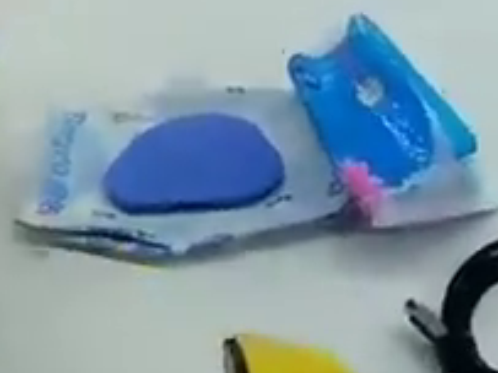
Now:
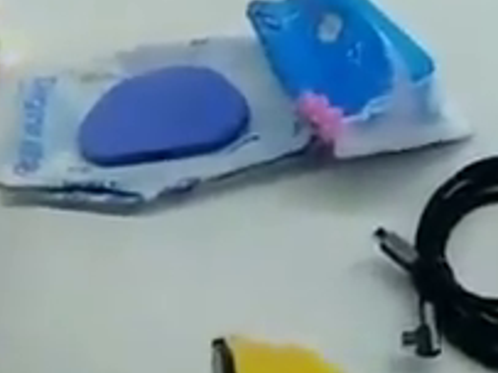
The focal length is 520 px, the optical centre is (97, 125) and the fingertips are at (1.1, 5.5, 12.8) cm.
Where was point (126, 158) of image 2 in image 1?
[155, 206]
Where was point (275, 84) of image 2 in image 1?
[314, 145]
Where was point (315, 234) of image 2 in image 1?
[343, 299]
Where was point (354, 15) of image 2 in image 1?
[397, 81]
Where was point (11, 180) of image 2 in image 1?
[34, 220]
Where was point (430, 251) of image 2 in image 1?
[456, 325]
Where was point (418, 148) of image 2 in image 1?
[450, 219]
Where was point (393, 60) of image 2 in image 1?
[436, 133]
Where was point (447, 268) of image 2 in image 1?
[472, 343]
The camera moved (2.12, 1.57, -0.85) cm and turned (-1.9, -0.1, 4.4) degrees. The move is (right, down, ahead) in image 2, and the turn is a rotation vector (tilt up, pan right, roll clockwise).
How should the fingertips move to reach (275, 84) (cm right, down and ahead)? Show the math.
In image 1: (314, 145)
Lens distortion: too large to triangulate
Depth ≈ 30.5 cm
Right of the camera ≈ 10.9 cm
Down from the camera ≈ -2.5 cm
Offset = (right, down, depth) - fingertips = (10.9, -2.5, 30.5) - (1.1, 5.5, 12.8) = (9.8, -8.0, 17.7) cm
Between the fingers? no
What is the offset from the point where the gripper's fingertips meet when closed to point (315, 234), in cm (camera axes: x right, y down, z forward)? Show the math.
In image 1: (343, 299)
Lens distortion: too large to triangulate
Depth ≈ 23.6 cm
Right of the camera ≈ 10.7 cm
Down from the camera ≈ 5.4 cm
Offset = (right, down, depth) - fingertips = (10.7, 5.4, 23.6) - (1.1, 5.5, 12.8) = (9.6, -0.1, 10.8) cm
Between the fingers? no
